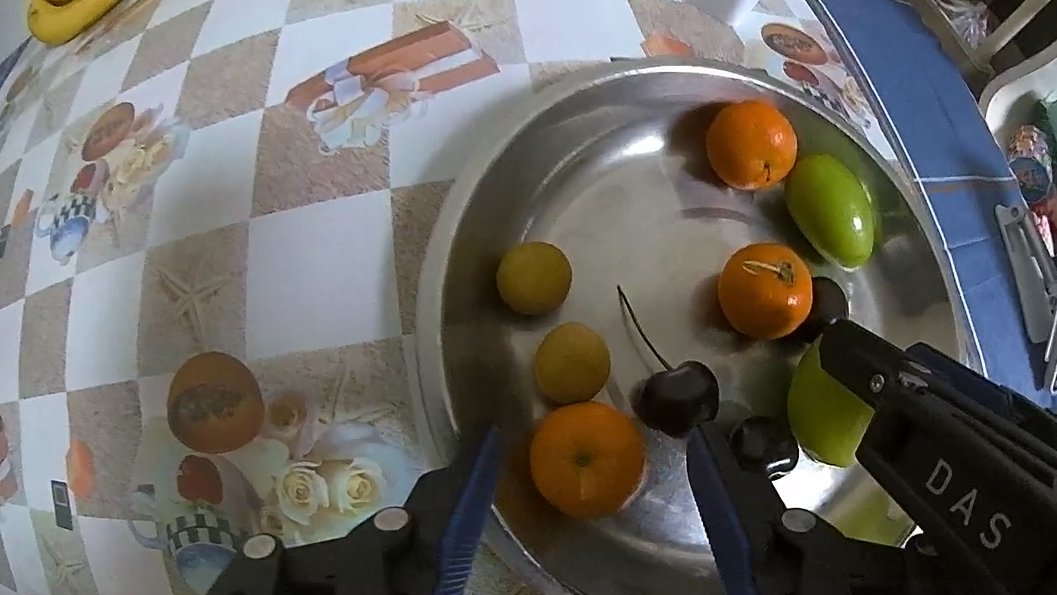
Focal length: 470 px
Input: If you cut out the tangerine at (x=763, y=289) and the orange at (x=587, y=453) and pasted them in a row reversing their left-to-right order, which would be leftmost, the orange at (x=587, y=453) or the tangerine at (x=763, y=289)?
Output: the tangerine
Input: If the camera pans left, will the smooth green egg-shaped fruit at (x=827, y=418) drift toward the middle of the frame?
Output: no
Input: Which is nearer to bumping into the top border of the picture: the smooth green egg-shaped fruit at (x=827, y=418) or the tangerine at (x=763, y=289)?
Output: the tangerine
Input: If this photo were rotated 180 degrees, would the smooth green egg-shaped fruit at (x=827, y=418) end up right of centre?
Output: no
Input: Which side should I shove the green mango at (x=827, y=200) from, left or right, so it slides out of the frame across the more distant side edge?
Output: right
